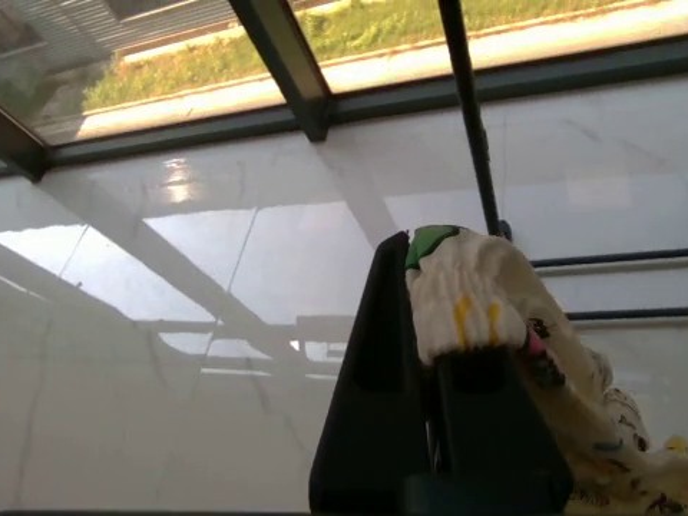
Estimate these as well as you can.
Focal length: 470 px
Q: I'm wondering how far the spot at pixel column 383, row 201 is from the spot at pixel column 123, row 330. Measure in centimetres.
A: about 68.7 centimetres
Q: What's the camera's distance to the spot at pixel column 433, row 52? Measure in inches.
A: about 47.0 inches
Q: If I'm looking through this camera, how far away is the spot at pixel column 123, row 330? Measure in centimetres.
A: about 114.1 centimetres
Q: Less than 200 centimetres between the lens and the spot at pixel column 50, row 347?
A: yes
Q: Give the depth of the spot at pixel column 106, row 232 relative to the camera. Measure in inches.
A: about 53.6 inches
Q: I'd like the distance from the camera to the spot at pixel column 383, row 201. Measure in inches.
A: about 43.2 inches
